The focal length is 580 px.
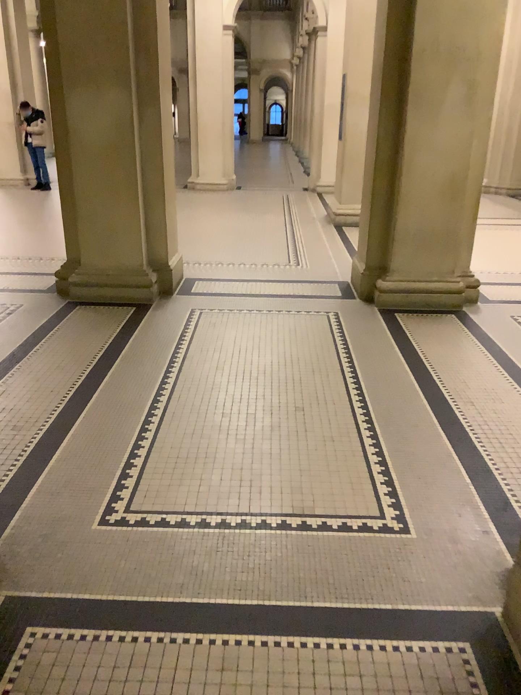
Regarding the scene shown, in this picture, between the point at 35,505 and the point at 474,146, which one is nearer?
the point at 35,505

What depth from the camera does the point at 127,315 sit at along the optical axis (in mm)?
4582

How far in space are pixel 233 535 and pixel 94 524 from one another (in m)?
0.54

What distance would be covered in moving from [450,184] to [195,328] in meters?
2.34

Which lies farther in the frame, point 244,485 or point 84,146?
point 84,146

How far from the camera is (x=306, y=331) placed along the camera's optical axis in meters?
4.27

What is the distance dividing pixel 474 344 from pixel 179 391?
214 cm

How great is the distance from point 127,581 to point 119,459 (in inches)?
30.7

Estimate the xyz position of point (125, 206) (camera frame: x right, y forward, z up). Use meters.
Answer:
(-1.13, 4.82, 1.12)

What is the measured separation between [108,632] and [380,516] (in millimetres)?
1104

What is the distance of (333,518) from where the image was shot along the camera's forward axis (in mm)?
2287

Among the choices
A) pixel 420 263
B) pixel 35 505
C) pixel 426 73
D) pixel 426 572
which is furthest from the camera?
pixel 420 263

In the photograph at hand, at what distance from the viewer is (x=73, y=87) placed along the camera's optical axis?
174 inches

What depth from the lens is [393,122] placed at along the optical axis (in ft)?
14.9

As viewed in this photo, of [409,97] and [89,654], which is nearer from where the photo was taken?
[89,654]

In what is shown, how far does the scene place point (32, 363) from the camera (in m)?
3.66

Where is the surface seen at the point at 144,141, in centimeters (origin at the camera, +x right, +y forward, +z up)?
(-95, 474, 163)

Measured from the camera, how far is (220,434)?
2.90 metres

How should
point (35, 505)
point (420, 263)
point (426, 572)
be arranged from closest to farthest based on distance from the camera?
1. point (426, 572)
2. point (35, 505)
3. point (420, 263)

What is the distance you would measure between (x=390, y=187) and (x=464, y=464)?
271 cm

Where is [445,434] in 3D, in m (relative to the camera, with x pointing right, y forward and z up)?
(0.94, 2.90, -0.48)

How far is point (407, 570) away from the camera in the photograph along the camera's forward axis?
80.0 inches

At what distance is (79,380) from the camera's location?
3.44 metres
